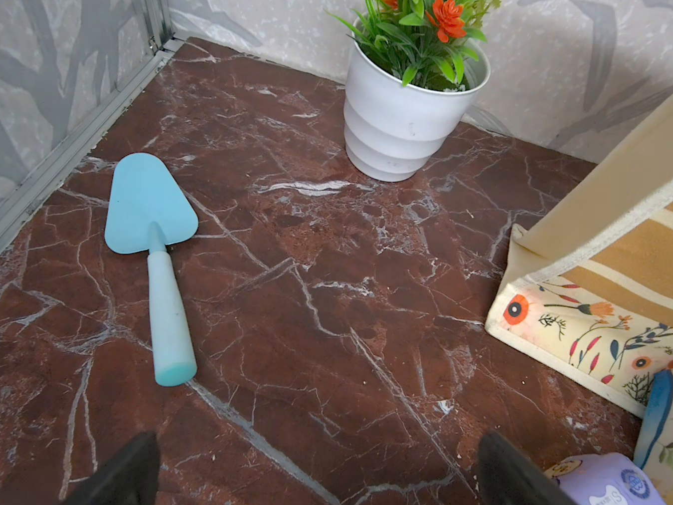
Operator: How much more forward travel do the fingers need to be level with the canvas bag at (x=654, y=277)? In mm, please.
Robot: 129 millimeters
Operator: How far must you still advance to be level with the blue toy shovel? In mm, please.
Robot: 213 millimeters
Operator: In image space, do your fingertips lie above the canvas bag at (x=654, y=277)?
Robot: no
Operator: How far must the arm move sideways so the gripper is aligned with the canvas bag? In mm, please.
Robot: right 219 millimeters
